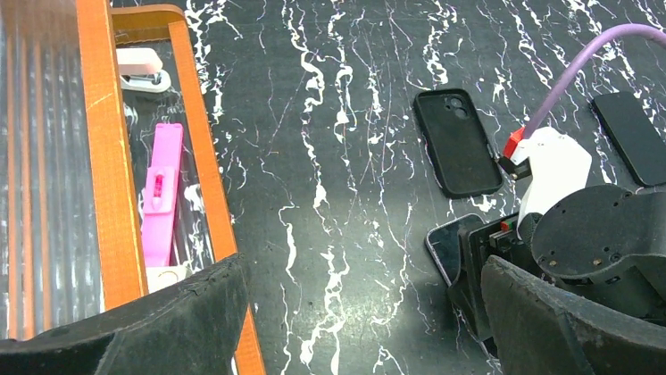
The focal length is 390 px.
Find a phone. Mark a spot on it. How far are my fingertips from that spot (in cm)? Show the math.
Where the fingertips would meet: pixel (365, 264), depth ≈ 14.9 cm
Phone: pixel (627, 124), depth ≈ 53.3 cm
Ahead = object depth - fingertip depth = 53.3 - 14.9 = 38.4 cm
Right of the fingertips ≈ 35.9 cm
Down from the fingertips ≈ -14.8 cm
Straight-line distance = √(ahead² + right² + down²) = √(38.4² + 35.9² + (-14.8)²) = 54.6 cm
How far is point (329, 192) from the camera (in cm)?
42.6
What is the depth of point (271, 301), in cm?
37.0
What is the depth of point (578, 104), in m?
0.54
